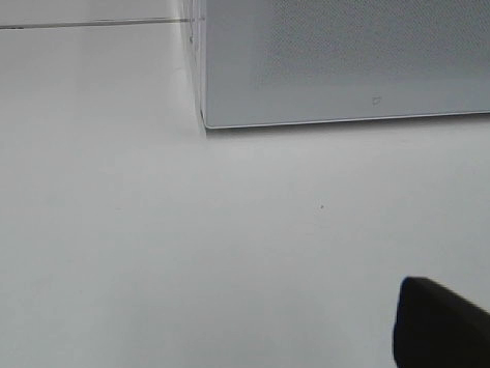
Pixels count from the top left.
Relative to my fingertips, how far to the side is the white microwave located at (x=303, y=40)?
Right: 10.0 cm
Does the TCP fall short of the white microwave after 69 cm along its heading? Reply YES or NO.
NO
